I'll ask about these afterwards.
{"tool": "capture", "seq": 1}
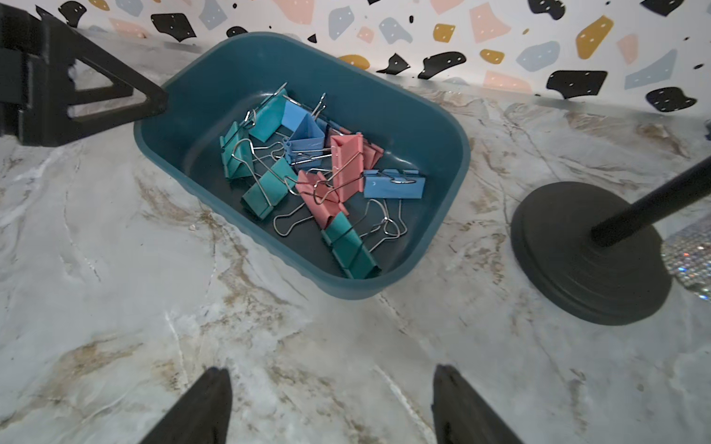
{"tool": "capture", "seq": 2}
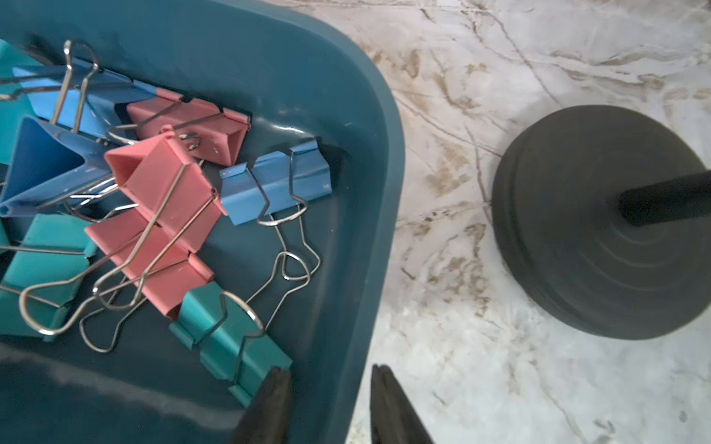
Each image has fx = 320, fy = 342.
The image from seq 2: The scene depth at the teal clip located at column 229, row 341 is 5.1 inches.
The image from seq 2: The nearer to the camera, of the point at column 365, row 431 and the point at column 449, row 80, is the point at column 365, row 431.
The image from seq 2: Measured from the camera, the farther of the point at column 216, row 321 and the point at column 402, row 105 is the point at column 402, row 105.
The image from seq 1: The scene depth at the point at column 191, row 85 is 10.5 inches.
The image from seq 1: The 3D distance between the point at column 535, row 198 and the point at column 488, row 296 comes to 3.7 inches.
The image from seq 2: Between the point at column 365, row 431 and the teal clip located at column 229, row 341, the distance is 2.9 inches.
